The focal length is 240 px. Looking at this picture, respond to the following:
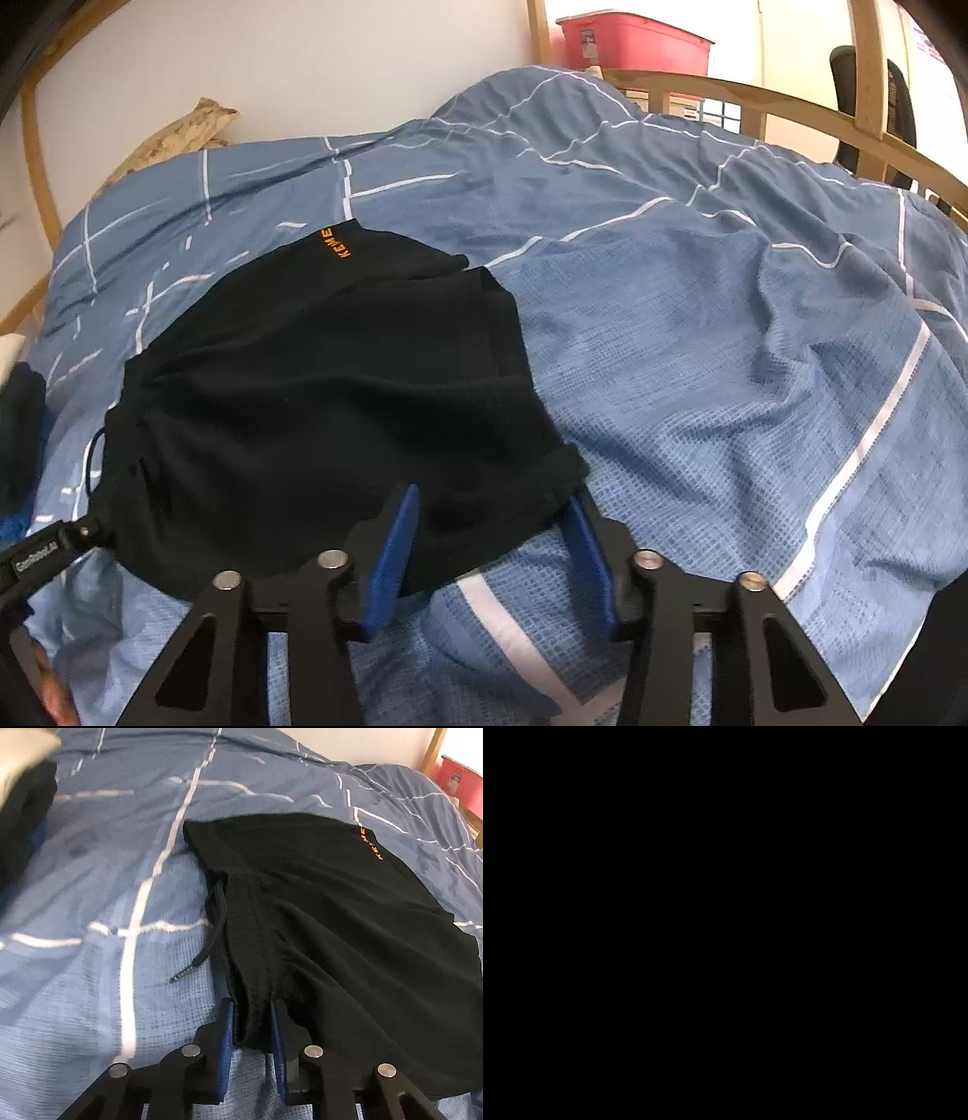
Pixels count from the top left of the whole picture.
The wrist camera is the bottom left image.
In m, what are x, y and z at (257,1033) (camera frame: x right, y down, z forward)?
(0.008, 0.055, 0.112)

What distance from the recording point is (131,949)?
14.3 cm

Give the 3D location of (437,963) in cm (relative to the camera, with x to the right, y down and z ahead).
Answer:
(16.5, 3.0, 15.1)

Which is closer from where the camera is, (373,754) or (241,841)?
(241,841)

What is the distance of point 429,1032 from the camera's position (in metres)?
0.120

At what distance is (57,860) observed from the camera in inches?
7.44

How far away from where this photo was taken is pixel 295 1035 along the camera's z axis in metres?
0.085

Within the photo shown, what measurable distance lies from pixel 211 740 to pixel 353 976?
0.728 m

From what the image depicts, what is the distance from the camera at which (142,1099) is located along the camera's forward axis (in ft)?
0.193

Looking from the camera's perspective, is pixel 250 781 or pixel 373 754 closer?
pixel 250 781

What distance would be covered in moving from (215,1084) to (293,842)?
0.782 feet

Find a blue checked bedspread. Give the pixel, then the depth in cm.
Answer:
(57, 992), 10.9 cm

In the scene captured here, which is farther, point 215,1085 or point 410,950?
point 410,950

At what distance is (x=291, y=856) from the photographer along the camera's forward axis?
223mm

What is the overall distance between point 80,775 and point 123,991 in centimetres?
47.3

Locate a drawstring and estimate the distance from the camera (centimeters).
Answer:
[207,947], 14.6 centimeters

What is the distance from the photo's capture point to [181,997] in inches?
5.16

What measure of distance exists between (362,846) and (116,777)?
16.09 inches

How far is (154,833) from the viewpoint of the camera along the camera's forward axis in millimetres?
248
